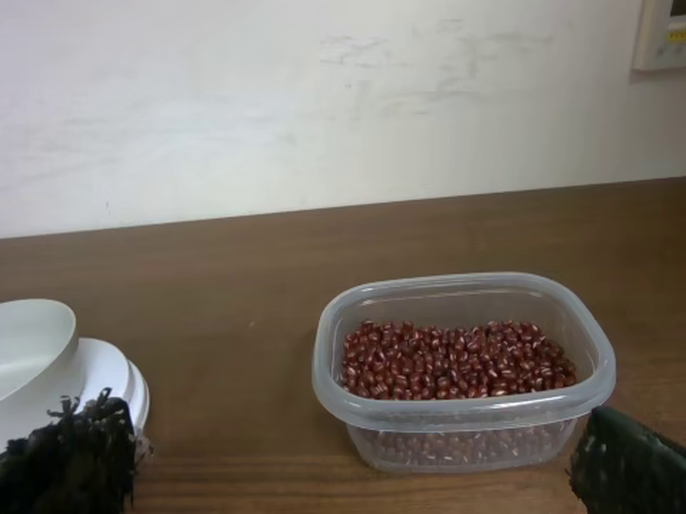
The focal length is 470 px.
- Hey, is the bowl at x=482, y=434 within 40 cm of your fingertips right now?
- Yep.
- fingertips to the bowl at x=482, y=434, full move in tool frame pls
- Right 6.1 cm, down 11.0 cm, forward 10.6 cm.
